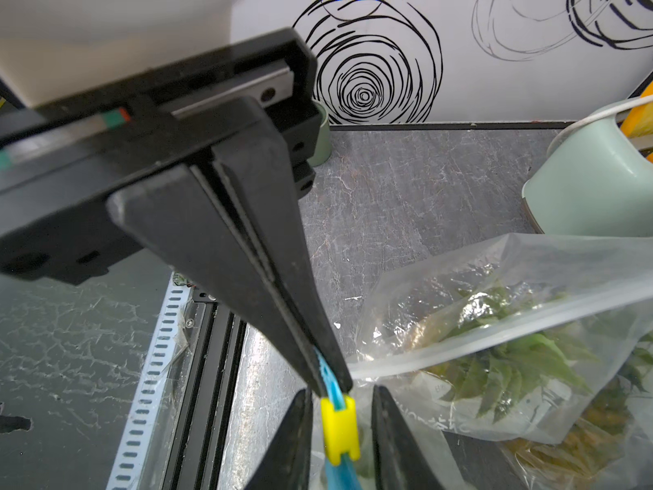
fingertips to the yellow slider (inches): 0.8
